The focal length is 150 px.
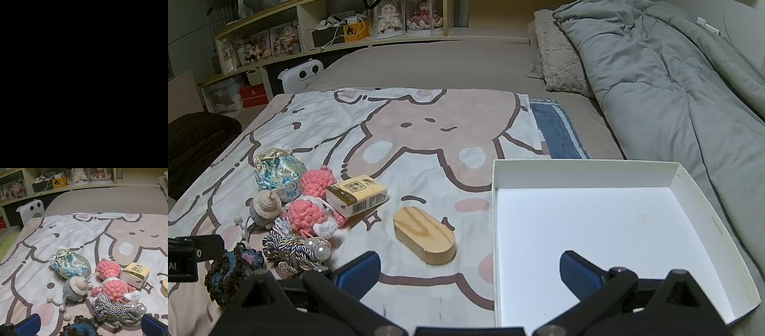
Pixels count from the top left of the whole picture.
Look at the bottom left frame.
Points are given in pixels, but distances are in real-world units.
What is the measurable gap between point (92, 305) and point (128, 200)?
74.0 cm

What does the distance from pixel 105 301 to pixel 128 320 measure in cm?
5.8

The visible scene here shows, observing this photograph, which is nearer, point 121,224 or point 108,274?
point 108,274

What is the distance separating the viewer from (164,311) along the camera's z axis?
0.900 feet

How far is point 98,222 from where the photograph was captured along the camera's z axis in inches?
24.34

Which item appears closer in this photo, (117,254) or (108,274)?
(108,274)

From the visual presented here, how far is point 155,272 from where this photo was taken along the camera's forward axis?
14.63 inches

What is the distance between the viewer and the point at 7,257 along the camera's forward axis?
19.28 inches

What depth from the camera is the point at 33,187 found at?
3.954ft

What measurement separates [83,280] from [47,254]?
0.696 feet

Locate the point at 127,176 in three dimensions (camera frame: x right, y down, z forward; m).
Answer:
(0.385, -0.712, 1.243)

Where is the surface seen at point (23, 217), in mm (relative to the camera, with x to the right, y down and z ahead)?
(-454, -271, 1062)

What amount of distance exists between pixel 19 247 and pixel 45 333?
364mm

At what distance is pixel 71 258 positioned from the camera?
1.270 ft

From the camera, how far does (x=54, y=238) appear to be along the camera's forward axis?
1.832 ft

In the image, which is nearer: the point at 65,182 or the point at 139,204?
the point at 139,204

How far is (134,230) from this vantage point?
54.9 cm
